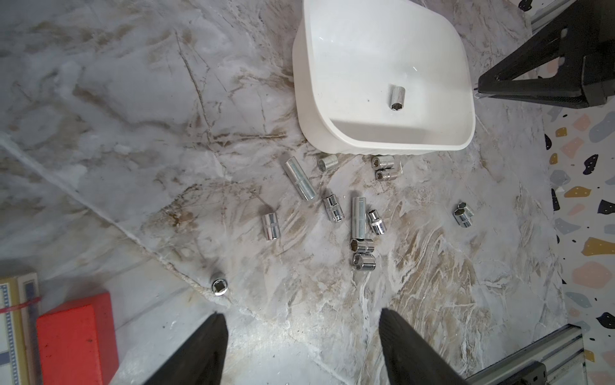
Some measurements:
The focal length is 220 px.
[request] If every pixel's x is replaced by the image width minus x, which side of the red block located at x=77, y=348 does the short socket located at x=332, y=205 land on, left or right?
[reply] left
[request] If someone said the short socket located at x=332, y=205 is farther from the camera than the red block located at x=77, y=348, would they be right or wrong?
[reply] right
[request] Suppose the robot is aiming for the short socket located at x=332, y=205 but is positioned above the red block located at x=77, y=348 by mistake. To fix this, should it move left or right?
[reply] right
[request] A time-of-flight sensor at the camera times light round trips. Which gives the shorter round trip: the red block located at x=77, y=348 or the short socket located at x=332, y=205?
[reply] the red block
